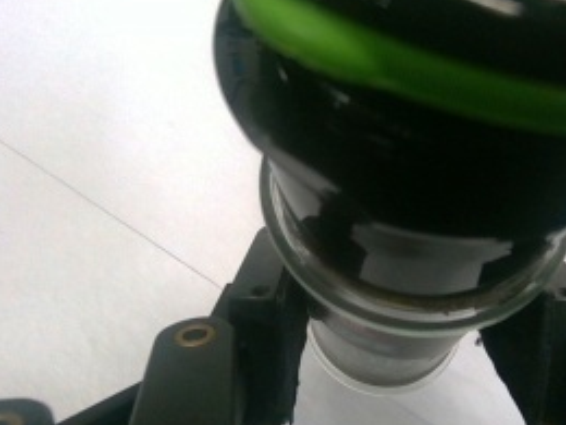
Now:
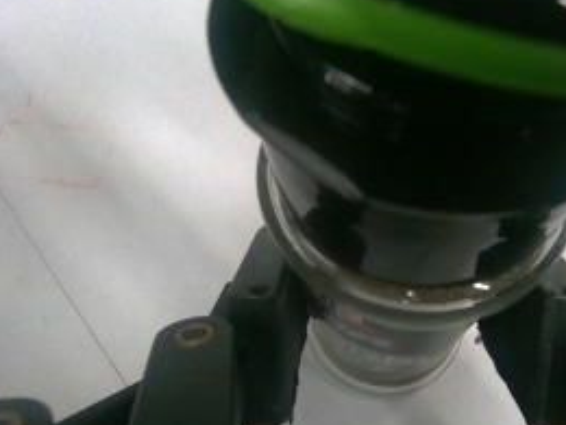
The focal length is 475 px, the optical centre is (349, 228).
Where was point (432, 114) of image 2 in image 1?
on the gripper
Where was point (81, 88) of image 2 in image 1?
out of view
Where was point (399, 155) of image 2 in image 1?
on the gripper
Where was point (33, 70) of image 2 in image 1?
out of view
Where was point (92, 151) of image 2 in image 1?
out of view
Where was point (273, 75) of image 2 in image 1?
on the gripper
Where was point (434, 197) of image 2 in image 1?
on the gripper
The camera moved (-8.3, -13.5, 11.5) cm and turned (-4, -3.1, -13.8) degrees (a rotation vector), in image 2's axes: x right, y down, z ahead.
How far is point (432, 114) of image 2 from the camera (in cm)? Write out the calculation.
Same point in image 1: it moves with the camera, so can't triangulate
Depth by eye ≈ 4.0 cm
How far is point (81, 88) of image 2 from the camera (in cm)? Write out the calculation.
Same point in image 1: out of view, so can't triangulate
Depth by eye ≈ 17.1 cm
